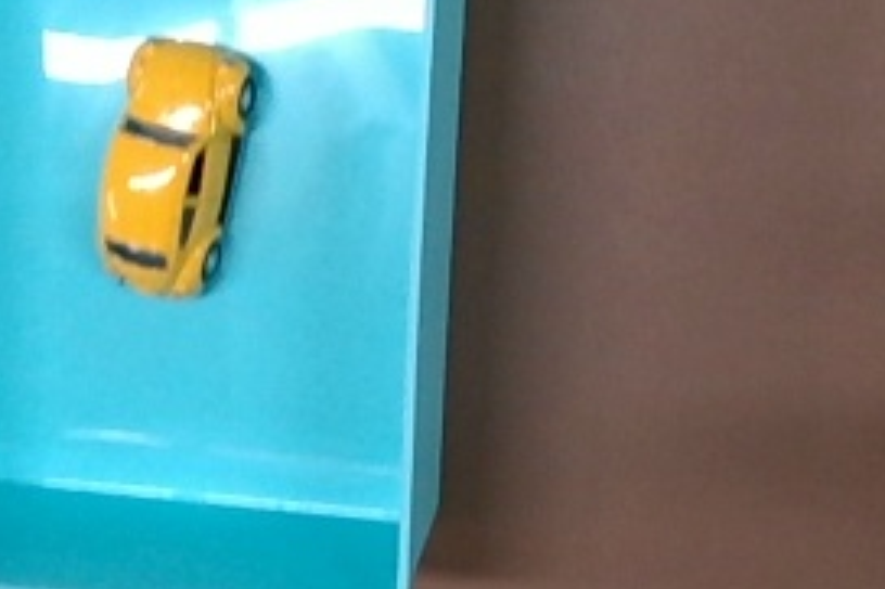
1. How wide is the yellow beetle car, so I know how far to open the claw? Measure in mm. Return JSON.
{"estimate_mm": 47}
